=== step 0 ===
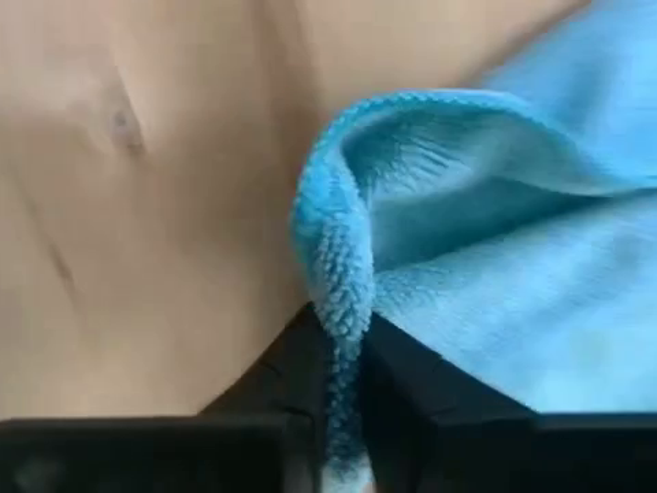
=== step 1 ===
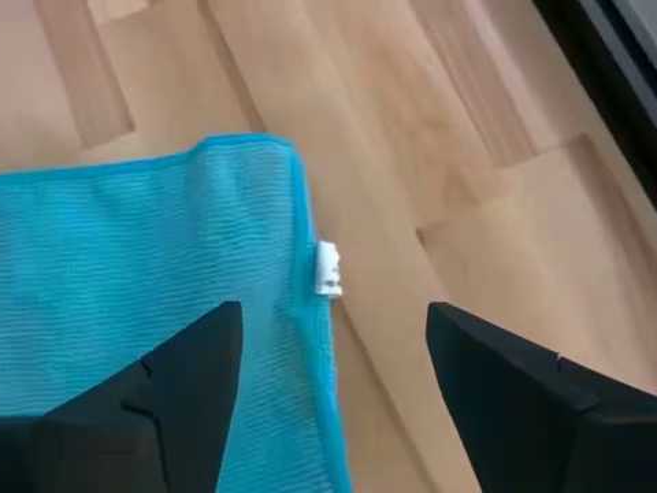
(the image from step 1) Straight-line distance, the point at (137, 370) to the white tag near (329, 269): 10.3 centimetres.
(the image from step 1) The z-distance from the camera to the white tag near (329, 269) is 16.5 centimetres.
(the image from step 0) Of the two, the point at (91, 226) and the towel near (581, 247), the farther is the towel near (581, 247).
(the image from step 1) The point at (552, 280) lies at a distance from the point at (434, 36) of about 11.7 centimetres.
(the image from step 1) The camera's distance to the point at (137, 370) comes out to 6.7 centimetres.
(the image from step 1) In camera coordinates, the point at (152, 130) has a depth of 18.3 centimetres.
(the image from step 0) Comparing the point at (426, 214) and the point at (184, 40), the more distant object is the point at (426, 214).
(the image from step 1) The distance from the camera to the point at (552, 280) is 18.4 centimetres.
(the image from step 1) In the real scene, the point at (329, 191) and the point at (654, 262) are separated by 13.7 centimetres, point to point.
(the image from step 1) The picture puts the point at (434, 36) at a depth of 20.0 centimetres.
